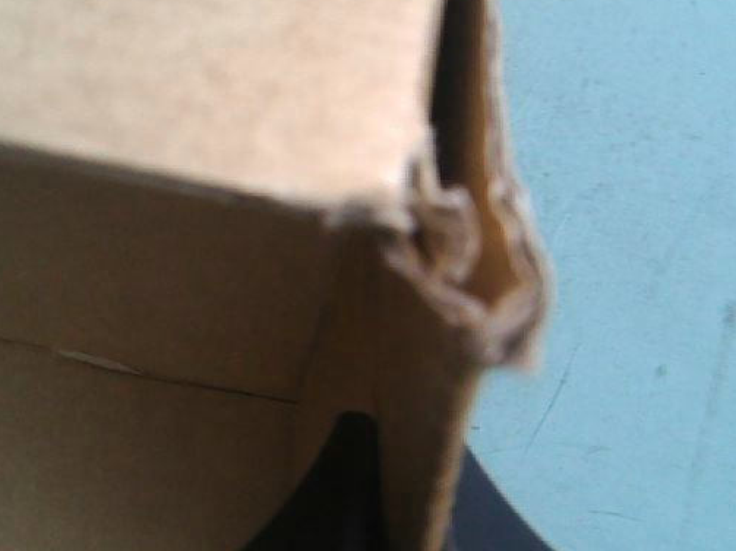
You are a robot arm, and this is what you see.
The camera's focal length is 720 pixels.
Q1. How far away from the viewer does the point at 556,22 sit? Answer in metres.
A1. Looks like 0.312 metres.

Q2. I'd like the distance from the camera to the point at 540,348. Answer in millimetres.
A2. Roughly 260 millimetres.

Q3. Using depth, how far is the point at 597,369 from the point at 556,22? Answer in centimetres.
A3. Close to 15.2 centimetres.

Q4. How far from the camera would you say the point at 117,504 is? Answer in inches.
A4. It's roughly 8.1 inches from the lens.

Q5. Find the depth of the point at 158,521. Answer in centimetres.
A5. The point at 158,521 sits about 20.5 centimetres away.

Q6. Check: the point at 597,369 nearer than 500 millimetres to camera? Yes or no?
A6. Yes.

